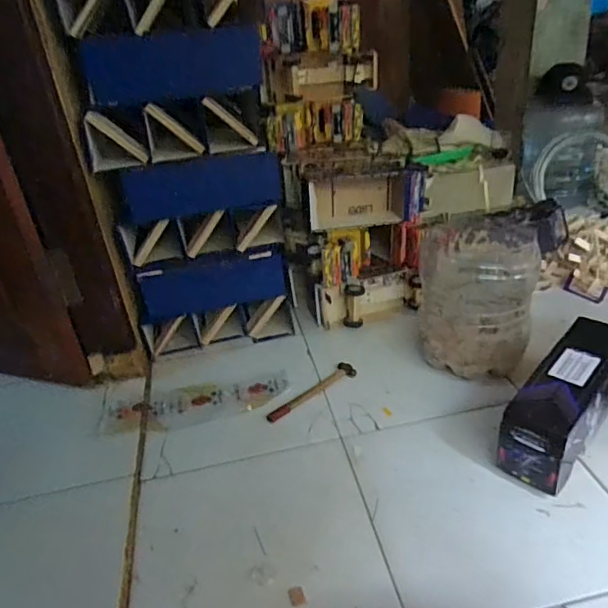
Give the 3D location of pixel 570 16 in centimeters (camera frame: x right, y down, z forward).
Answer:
(87.0, -93.6, 171.6)

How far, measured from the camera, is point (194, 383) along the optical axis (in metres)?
1.205

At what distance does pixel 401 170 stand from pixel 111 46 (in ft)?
2.190

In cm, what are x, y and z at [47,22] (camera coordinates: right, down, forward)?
(-45.3, -49.7, 92.9)

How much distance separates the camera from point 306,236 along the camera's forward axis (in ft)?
4.729

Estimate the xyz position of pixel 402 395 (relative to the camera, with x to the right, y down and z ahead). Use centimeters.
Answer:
(21.0, 19.4, 111.9)

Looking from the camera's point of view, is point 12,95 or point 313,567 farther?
point 12,95

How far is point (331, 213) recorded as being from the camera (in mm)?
1296

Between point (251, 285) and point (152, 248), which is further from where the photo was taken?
point (251, 285)

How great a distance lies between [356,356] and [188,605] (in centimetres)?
64.5

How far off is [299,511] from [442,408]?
36.8 centimetres

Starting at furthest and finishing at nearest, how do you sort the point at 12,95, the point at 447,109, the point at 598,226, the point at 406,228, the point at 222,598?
the point at 447,109
the point at 598,226
the point at 406,228
the point at 12,95
the point at 222,598

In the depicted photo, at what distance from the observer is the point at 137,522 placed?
893 millimetres

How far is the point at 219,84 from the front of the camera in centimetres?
107.9

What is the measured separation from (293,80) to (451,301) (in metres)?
0.753

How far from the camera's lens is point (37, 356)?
4.064 feet

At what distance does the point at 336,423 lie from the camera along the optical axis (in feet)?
3.506

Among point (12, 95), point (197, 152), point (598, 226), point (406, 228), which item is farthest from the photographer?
point (598, 226)

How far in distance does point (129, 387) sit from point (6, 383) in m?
0.324

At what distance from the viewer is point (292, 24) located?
1.332 m

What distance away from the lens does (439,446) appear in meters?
0.982

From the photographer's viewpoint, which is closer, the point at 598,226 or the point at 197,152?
the point at 197,152

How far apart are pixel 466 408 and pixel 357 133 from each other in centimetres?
81.7
